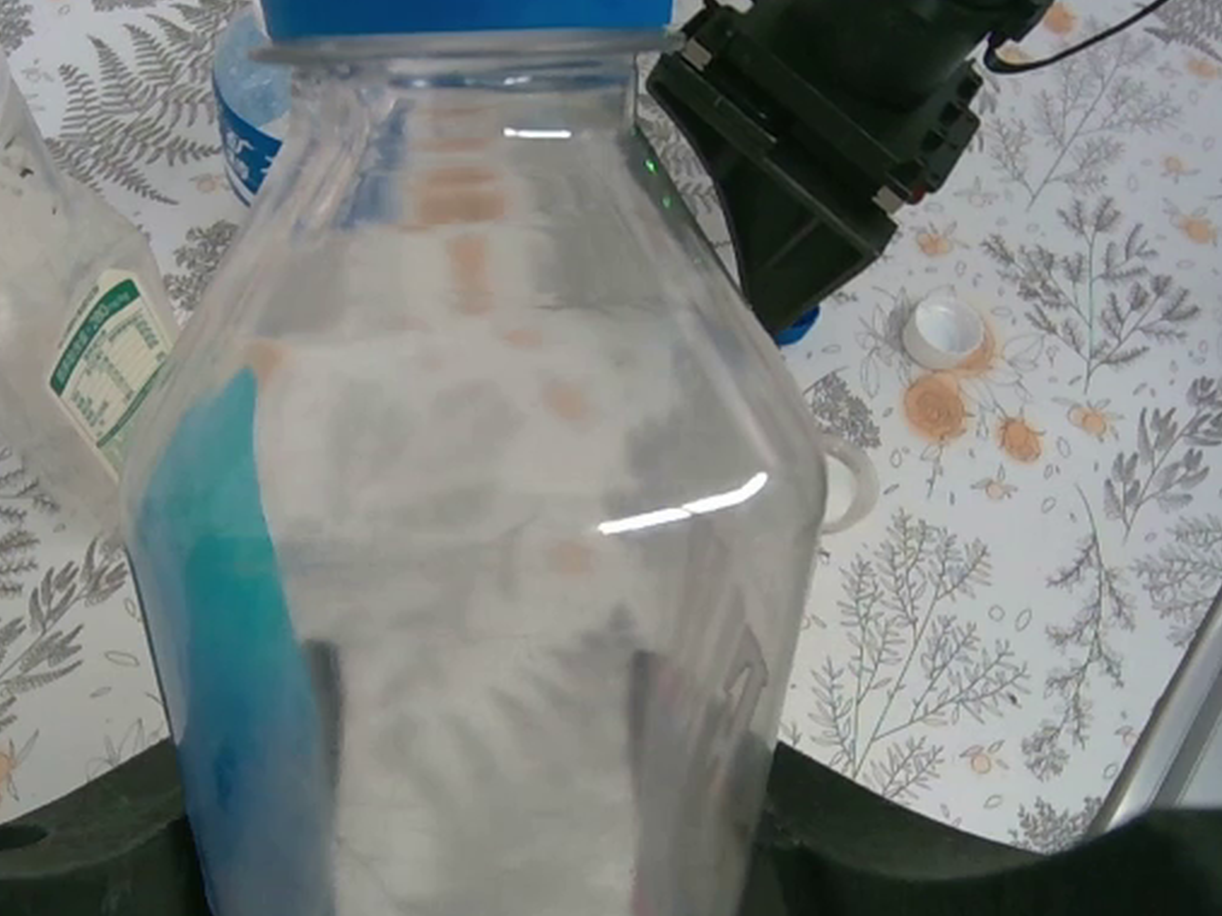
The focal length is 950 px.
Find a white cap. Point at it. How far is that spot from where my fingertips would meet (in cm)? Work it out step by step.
Where the fingertips would meet: pixel (483, 663), depth ≈ 14.9 cm
White cap: pixel (948, 331), depth ≈ 42.3 cm
Forward = object depth - fingertip depth = 42.3 - 14.9 = 27.4 cm
Right of the fingertips ≈ 21.2 cm
Down from the fingertips ≈ -11.5 cm
Distance = √(forward² + right² + down²) = √(27.4² + 21.2² + (-11.5)²) = 36.5 cm
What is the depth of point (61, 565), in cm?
35.5
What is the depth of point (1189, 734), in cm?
36.5
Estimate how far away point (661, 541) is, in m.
0.067
